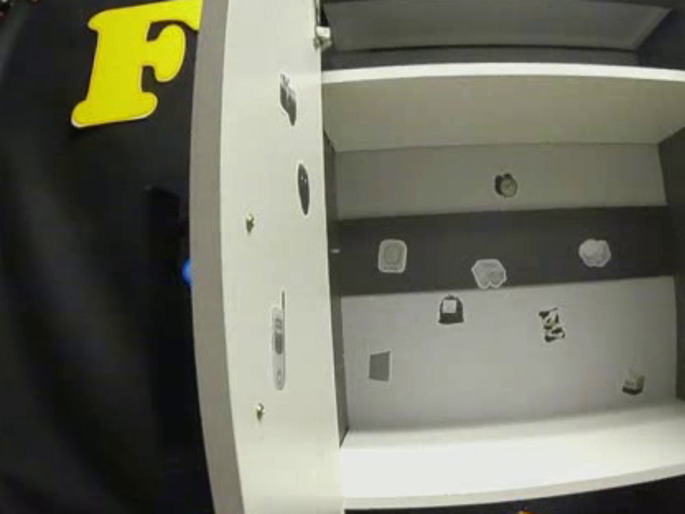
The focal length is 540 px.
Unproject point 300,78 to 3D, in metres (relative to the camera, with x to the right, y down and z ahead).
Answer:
(-0.032, -0.153, 0.375)

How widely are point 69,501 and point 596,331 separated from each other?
955 millimetres

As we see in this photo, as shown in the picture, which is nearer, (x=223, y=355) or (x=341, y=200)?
(x=223, y=355)

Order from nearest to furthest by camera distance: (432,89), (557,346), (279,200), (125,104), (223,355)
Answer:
(223,355) → (279,200) → (432,89) → (557,346) → (125,104)

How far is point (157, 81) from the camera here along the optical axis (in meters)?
0.916

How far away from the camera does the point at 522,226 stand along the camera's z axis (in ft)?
2.341

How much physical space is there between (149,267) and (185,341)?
15.8cm

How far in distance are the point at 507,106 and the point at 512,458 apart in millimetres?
445

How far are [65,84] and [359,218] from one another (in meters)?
0.696

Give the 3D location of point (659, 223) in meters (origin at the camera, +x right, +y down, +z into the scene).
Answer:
(0.470, -0.062, 0.681)

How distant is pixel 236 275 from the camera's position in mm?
215

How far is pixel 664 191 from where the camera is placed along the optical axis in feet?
2.234

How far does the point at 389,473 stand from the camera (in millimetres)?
487

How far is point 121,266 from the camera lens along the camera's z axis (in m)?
0.868

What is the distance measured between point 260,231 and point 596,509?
710 mm

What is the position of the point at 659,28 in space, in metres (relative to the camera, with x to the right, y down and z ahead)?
(0.454, -0.385, 0.598)

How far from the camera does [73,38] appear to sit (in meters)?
0.928

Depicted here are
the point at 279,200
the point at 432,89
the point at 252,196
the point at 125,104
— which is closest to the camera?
the point at 252,196

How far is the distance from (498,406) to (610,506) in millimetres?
262

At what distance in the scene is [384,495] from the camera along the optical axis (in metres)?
0.424

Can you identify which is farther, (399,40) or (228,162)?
(399,40)

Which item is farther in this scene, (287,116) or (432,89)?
(432,89)

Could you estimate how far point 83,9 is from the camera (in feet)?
3.097
